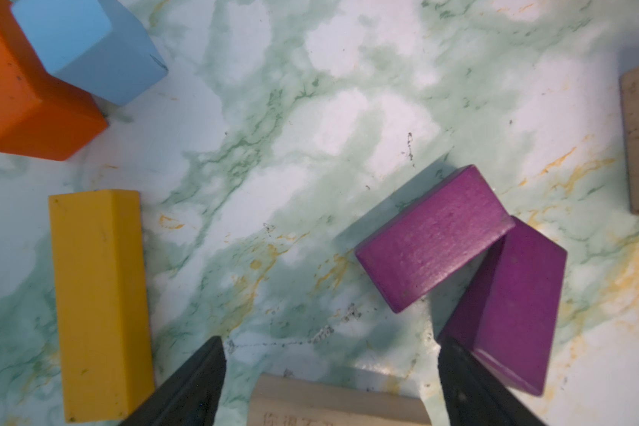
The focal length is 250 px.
If tape were laid horizontally from the left edge of the picture, which would it reach using less tape, the purple brick at <504, 302> or the yellow bar at <99, 302>?
Options: the purple brick | the yellow bar
=> the yellow bar
A box must be placed so both the yellow bar at <99, 302> and the engraved tan block at <340, 413> are to its left in the image. Which one should it sit just beside, the engraved tan block at <340, 413> or the yellow bar at <99, 302>?
Options: the yellow bar | the engraved tan block
=> the engraved tan block
Measuring horizontal pixel position from the image's left edge, is the purple brick at <504, 302> nearer to that edge than the engraved tan block at <340, 413>?
Options: yes | no
=> no
